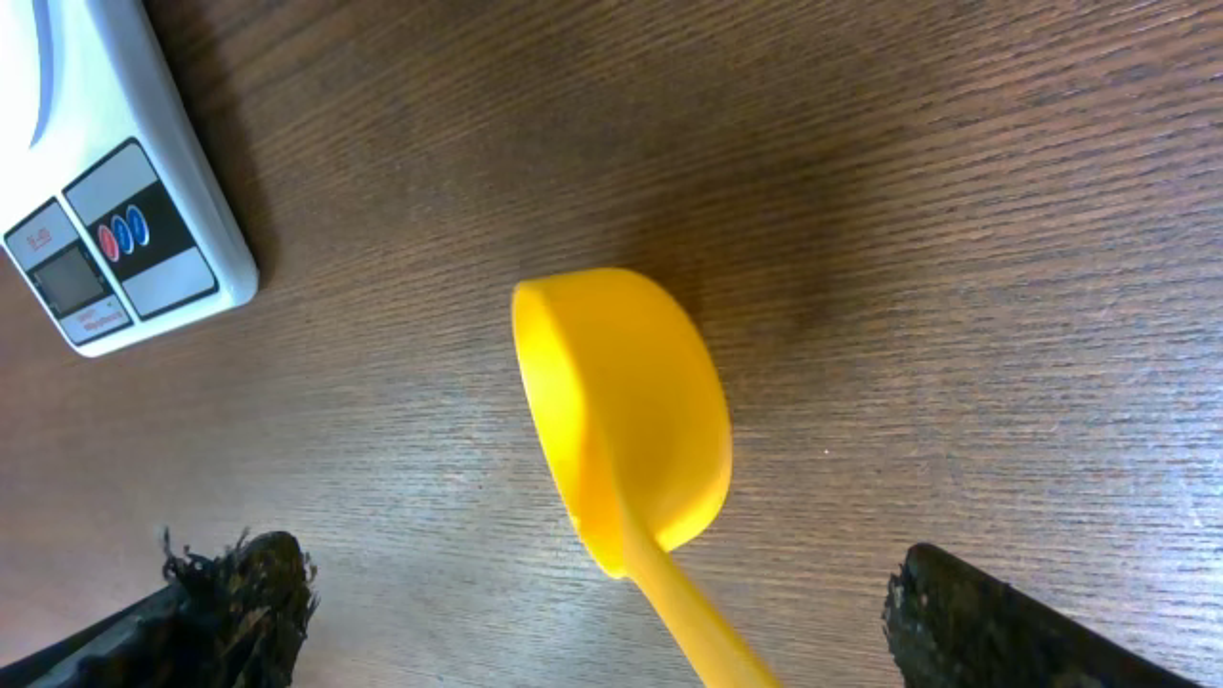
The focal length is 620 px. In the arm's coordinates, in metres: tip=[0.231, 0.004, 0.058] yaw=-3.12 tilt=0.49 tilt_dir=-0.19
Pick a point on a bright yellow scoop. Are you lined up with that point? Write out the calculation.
Bright yellow scoop: at (625, 400)
Going straight down, the gripper lands at: (668, 491)
Offset right in the picture ≈ -0.011 m
Offset up in the picture ≈ 0.015 m
Picture right, in the arm's axes = (cos(yaw), sin(yaw)) = (cos(-3.12), sin(-3.12)) = (-1.000, -0.022)
Picture up, in the arm's axes = (-sin(yaw), cos(yaw)) = (0.022, -1.000)
Move = offset right × picture right + offset up × picture up = -0.011 × (-1.000, -0.022) + 0.015 × (0.022, -1.000) = (0.011, -0.015) m
Target = tip + move = (0.231, 0.004) + (0.011, -0.015) = (0.242, -0.011) m
Length of the move = √(0.011² + (-0.015)²) = 0.019 m
Lined up (within 0.02 m)? 0.019 < 0.02, so yes
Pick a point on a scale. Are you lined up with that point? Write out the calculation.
Scale: at (125, 247)
Going straight down, the gripper lands at: (668, 491)
Offset right in the picture ≈ -0.237 m
Offset up in the picture ≈ 0.021 m
Picture right, in the arm's axes = (cos(yaw), sin(yaw)) = (cos(-3.12), sin(-3.12)) = (-1.000, -0.022)
Picture up, in the arm's axes = (-sin(yaw), cos(yaw)) = (0.022, -1.000)
Move = offset right × picture right + offset up × picture up = -0.237 × (-1.000, -0.022) + 0.021 × (0.022, -1.000) = (0.237, -0.016) m
Target = tip + move = (0.231, 0.004) + (0.237, -0.016) = (0.468, -0.012) m
Length of the move = √(0.237² + (-0.016)²) = 0.238 m
Lined up (within 0.02 m)? 0.238 ≥ 0.02, so no
